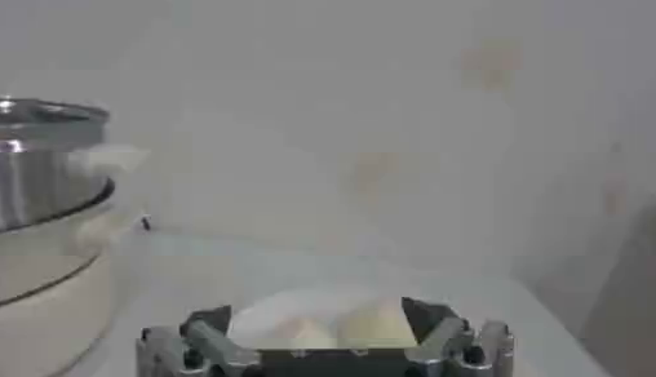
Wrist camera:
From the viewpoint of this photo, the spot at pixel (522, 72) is 63.7 cm away.
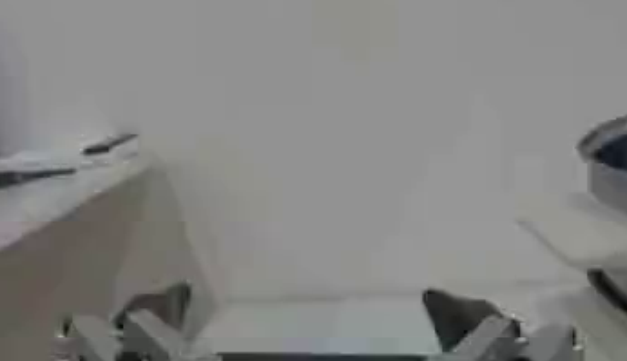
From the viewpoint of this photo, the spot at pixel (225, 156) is 73.7 cm away.
